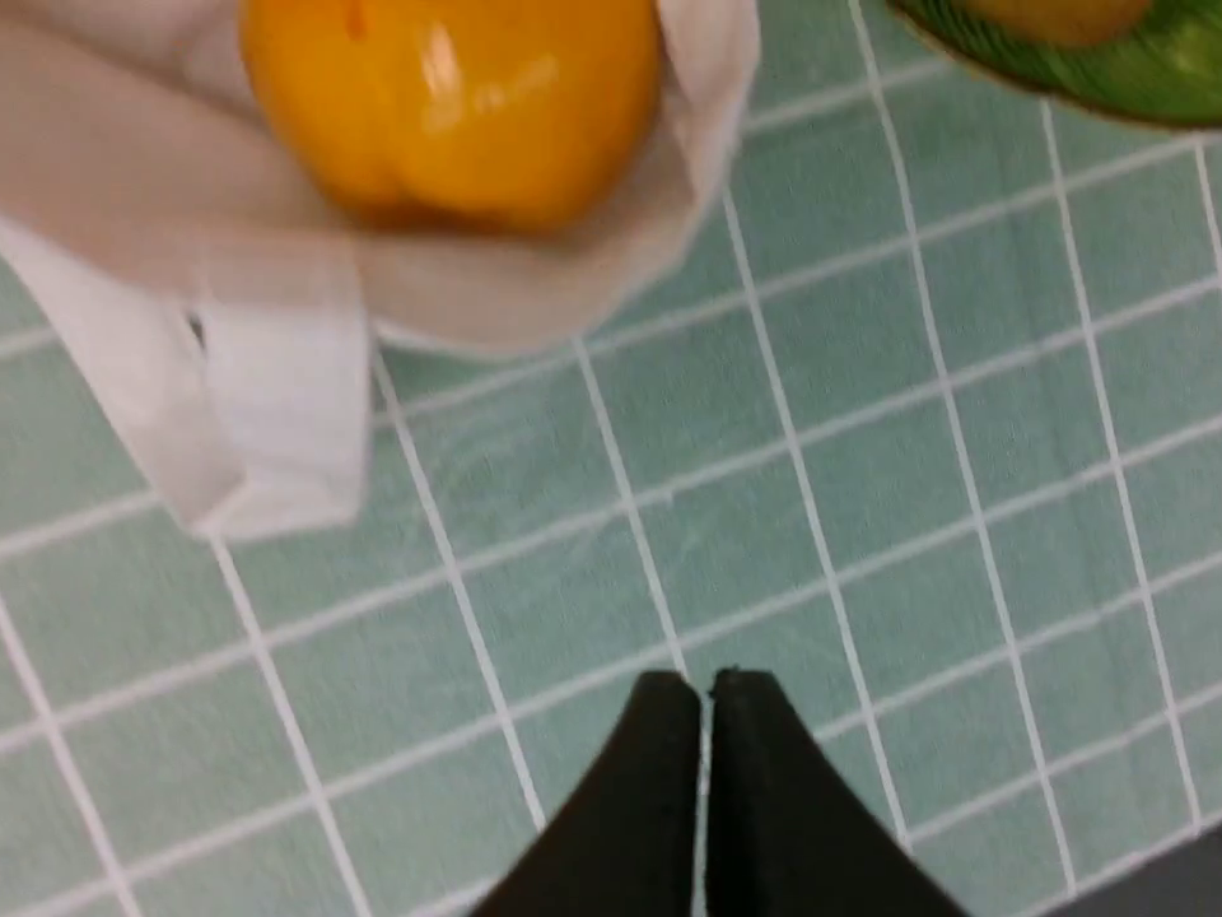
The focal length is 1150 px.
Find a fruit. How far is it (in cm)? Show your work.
Location: (452, 101)
Edges: (265, 118), (651, 118)
Apparent span = 651 - 265 = 386 px
Physical span: about 7.0 cm
Distance = focal length * physical span / apparent span = 1150 * 7.0 / 386 = 20.9 cm
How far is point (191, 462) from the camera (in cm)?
24.8
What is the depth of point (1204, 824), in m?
0.361
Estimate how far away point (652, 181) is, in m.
0.208
